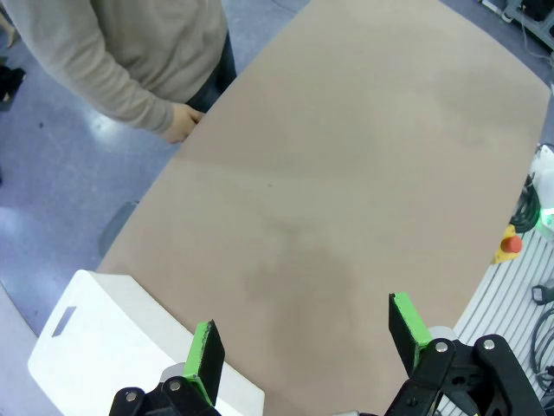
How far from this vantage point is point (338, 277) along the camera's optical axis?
510mm

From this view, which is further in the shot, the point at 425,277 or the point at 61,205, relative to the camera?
the point at 61,205

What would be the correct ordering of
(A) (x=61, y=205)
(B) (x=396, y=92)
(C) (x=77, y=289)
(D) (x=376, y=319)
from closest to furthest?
(C) (x=77, y=289), (D) (x=376, y=319), (B) (x=396, y=92), (A) (x=61, y=205)

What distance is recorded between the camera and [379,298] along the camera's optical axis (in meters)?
0.50

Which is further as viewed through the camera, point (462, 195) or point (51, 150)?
point (51, 150)

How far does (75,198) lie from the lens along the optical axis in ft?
5.25

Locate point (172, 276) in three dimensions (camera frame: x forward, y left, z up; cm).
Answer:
(52.7, 18.5, -11.3)

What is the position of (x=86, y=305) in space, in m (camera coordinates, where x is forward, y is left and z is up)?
(0.430, 0.309, -0.150)

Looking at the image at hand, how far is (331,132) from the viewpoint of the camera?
543mm

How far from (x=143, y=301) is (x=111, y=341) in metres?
0.09

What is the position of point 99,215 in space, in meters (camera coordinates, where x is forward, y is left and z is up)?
(1.574, 0.997, -0.014)

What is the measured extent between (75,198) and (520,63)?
2.10 m

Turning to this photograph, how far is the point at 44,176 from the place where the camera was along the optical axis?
1641 mm

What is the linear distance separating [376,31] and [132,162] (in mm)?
1435

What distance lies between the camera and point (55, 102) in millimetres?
1697

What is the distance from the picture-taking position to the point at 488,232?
1.647 ft

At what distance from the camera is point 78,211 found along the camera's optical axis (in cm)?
159.0

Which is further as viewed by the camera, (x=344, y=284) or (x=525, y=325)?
(x=525, y=325)

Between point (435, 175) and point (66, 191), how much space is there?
191.6 centimetres

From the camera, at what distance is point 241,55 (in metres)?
1.56

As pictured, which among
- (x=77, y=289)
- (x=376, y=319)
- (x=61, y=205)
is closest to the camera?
(x=77, y=289)

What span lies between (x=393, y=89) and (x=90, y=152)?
1.72m

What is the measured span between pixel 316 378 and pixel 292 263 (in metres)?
0.21
